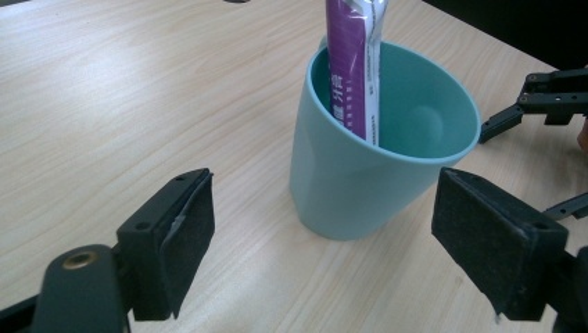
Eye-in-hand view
[request] How far into the scene is the spot at pixel (197, 131), counting from the camera?
[reply] 236 mm
[request] How far off is the teal cup at pixel (377, 156) from whoever took this picture?
[reply] 120 mm
[request] Tell me the distance between the teal cup at pixel (377, 156) and the spot at pixel (150, 89).
[reply] 213 mm
[request] Under 200 mm from the camera, the spot at pixel (150, 89)? Return a boolean.
[reply] False
[request] How far back from the lens is the spot at pixel (351, 36)?
[reply] 140 mm
[request] From the camera's point of view, how much farther is the spot at pixel (165, 74) than the spot at pixel (506, 286)?
[reply] 200 mm
[request] What distance is the spot at pixel (61, 85) from the camera at?
[reply] 238 mm
